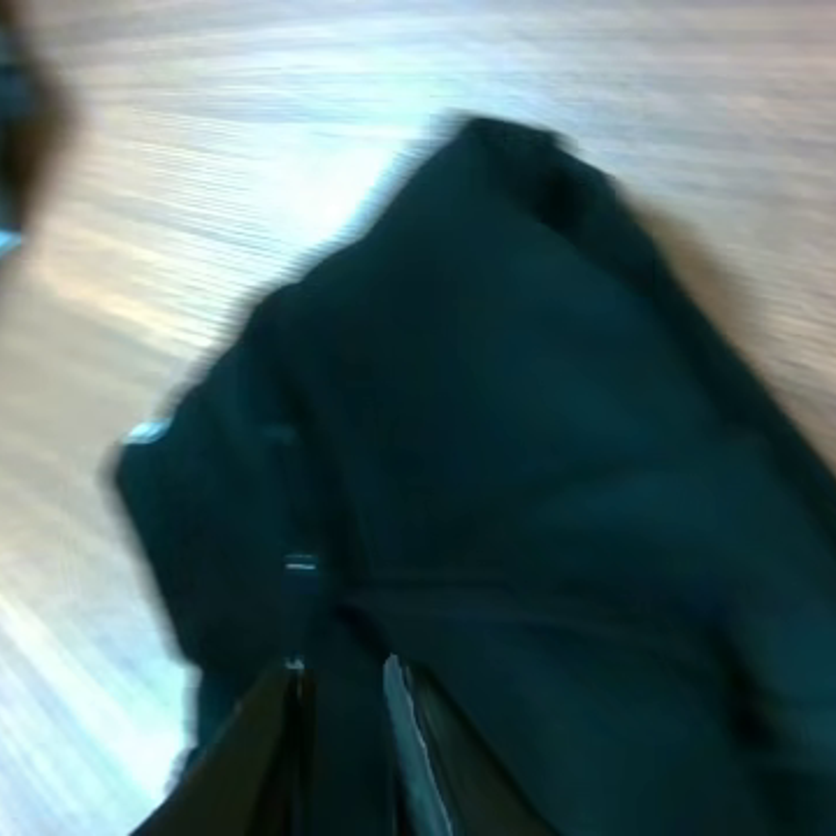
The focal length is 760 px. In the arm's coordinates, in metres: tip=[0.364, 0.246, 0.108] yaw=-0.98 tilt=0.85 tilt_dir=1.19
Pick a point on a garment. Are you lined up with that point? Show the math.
Garment: at (477, 421)
Spot straight below the gripper: (582, 651)
Gap right in the image ≈ -0.025 m
Gap up in the image ≈ 0.060 m
Image right, in the arm's axes = (cos(yaw), sin(yaw)) = (cos(-0.98), sin(-0.98)) = (0.557, -0.830)
Image up, in the arm's axes = (-sin(yaw), cos(yaw)) = (0.830, 0.557)
Move = gap right * image right + gap up * image up = -0.025 * (0.557, -0.830) + 0.060 * (0.830, 0.557) = (0.036, 0.054) m
New position = tip + move = (0.364, 0.246) + (0.036, 0.054) = (0.400, 0.300) m
Distance to move = sqrt(0.036^2 + 0.054^2) = 0.065 m
Lined up (within 0.02 m)? 0.065 >= 0.02, so no
